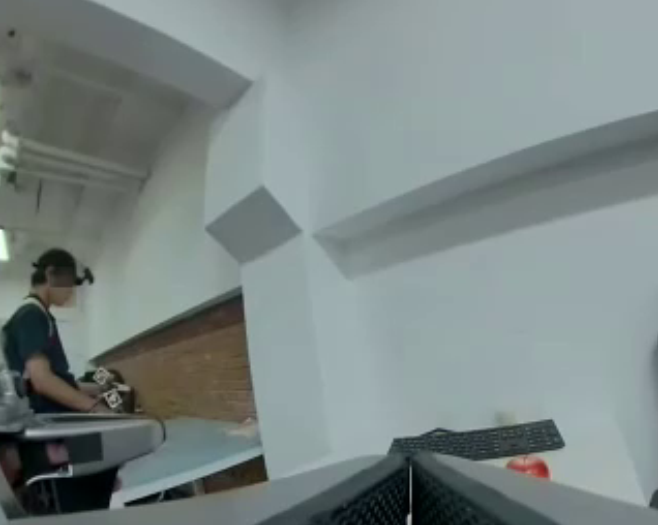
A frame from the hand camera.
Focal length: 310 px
### Please report the distance between the lens and point x=311, y=282. Report lengths in millimetres. Number only.
1103

### So how far away from us is point x=195, y=253 in this picture (millimetres)? Number only.
1971

### Is the gap between the camera and point x=280, y=104 smaller than 1000 mm? Reply YES or NO.
NO.

### Please report the distance between the lens and point x=609, y=447. Report lengths in millimetres. Number only.
425

